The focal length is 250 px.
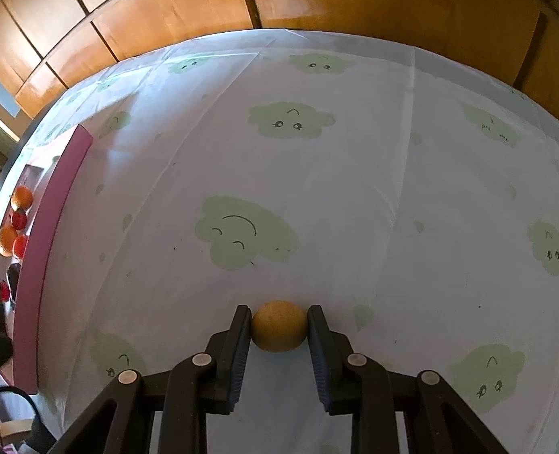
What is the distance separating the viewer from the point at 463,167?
0.456ft

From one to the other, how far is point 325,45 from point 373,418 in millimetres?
310

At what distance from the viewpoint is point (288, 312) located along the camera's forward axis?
0.106 metres

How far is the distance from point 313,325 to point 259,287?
1.58 inches

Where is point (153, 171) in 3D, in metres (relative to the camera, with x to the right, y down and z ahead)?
(-0.100, -0.046, 0.177)

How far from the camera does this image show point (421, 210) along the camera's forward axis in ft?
0.434

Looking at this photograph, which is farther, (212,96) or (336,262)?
(212,96)

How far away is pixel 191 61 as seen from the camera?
0.833 feet

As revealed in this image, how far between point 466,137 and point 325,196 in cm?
13.5

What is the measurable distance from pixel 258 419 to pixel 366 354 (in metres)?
0.065

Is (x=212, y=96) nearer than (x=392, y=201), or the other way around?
(x=392, y=201)

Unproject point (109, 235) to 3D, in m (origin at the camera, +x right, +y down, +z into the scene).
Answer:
(-0.132, 0.004, 0.159)

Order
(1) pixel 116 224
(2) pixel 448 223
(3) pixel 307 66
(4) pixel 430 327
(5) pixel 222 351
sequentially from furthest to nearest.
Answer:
1. (3) pixel 307 66
2. (1) pixel 116 224
3. (2) pixel 448 223
4. (4) pixel 430 327
5. (5) pixel 222 351

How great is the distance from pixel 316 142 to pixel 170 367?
17.1cm

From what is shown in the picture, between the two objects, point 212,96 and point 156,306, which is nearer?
point 156,306

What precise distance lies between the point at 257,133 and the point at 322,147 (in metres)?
0.049

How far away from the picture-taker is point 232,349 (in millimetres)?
80

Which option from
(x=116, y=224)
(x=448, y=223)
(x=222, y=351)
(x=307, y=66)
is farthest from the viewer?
(x=307, y=66)

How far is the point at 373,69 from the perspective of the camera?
0.192 meters

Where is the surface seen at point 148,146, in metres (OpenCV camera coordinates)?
(-0.116, -0.074, 0.192)

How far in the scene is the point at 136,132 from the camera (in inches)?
8.11

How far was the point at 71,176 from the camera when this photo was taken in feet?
0.642

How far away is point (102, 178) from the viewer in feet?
0.619
